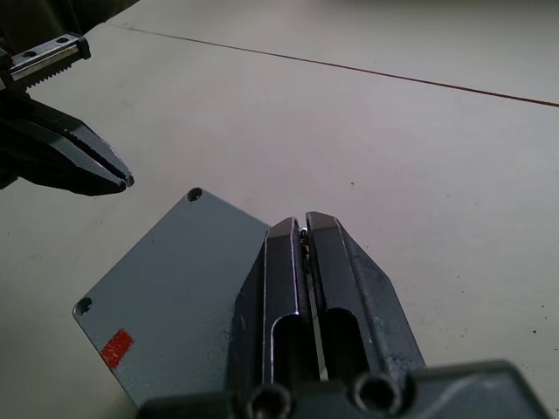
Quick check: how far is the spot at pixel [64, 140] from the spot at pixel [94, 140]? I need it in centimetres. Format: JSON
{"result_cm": 1.3}
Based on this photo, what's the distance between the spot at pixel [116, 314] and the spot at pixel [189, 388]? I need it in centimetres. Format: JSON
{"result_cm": 3.9}
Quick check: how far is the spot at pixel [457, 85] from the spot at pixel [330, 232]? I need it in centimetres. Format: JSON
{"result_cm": 20.7}
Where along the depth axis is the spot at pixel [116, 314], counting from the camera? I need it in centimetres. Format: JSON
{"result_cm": 11.8}
